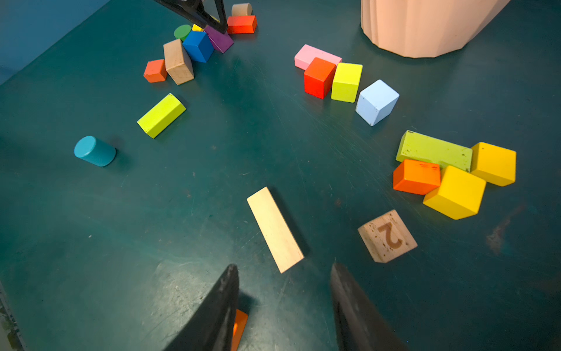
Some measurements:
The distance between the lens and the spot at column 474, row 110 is 22.8 centimeters.
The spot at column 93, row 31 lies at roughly 42.9 centimeters from the camera.
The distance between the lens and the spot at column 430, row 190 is 18.5 centimeters.
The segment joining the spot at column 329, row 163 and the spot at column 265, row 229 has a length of 10.0 centimeters.
